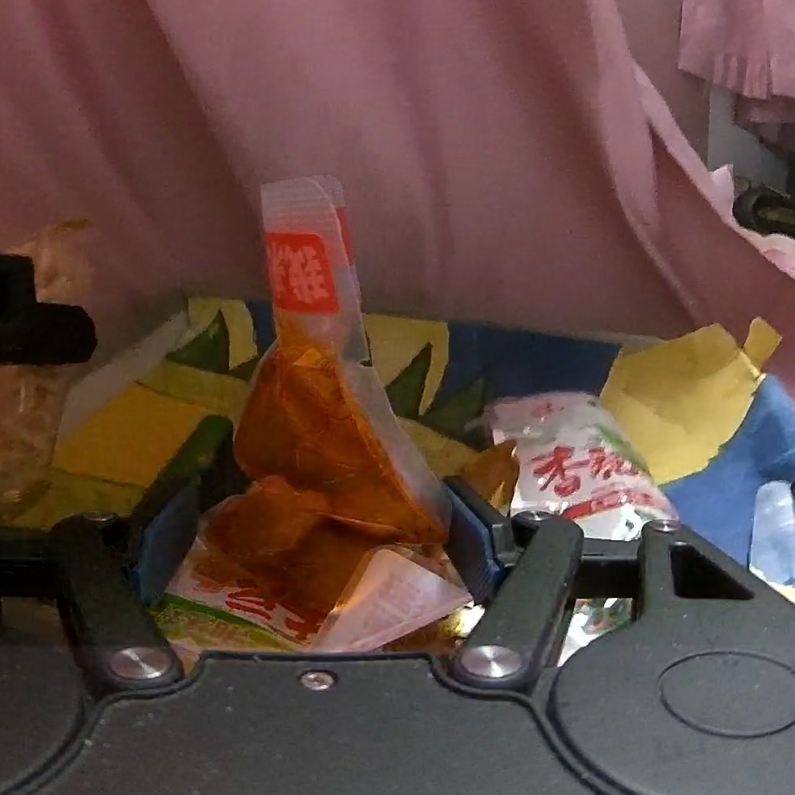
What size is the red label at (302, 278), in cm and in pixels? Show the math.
Real size ≈ 1.7 cm
Edge pixels: (300, 233), (304, 312)
Apparent size = √((304 - 300)² + (312 - 233)²) = 79 px
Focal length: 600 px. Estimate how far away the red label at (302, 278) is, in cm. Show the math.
Depth = focal length × real size / apparent size = 600 × 1.7 / 79 = 12.9 cm
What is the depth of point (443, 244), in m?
0.366
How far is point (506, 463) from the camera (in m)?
0.206
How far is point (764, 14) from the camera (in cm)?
41.8
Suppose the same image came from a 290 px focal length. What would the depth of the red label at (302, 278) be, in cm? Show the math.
Depth = focal length × real size / apparent size = 290 × 1.7 / 79 = 6.2 cm
